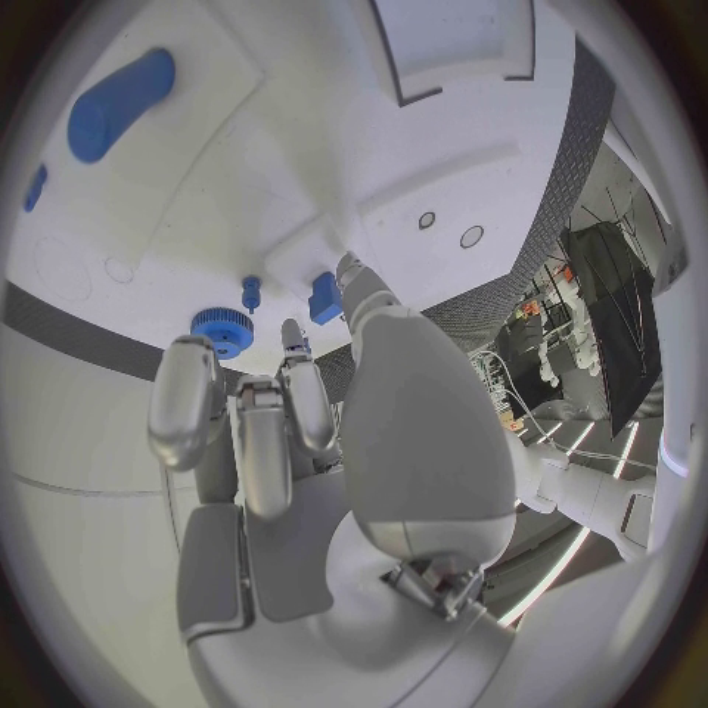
blue gear (x, y) = x=224, y=329
the small blue block camera range (mm) = 137
the point at x=303, y=273 distance from viewpoint (mm) = 141
small blue peg pixel = x=252, y=289
